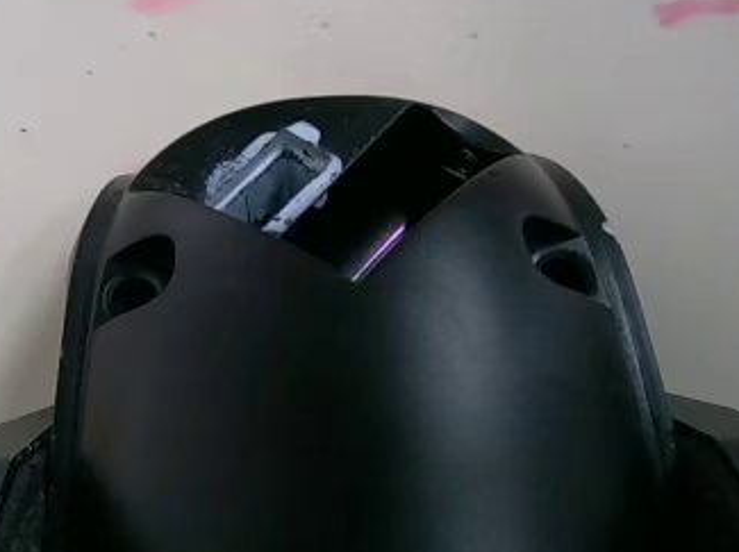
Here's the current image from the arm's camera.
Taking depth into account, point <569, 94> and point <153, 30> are six centimetres apart.
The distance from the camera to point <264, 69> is thirteen centimetres.
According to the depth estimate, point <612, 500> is eight centimetres from the camera.
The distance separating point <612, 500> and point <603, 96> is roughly seven centimetres.
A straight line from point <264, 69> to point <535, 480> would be eight centimetres long.
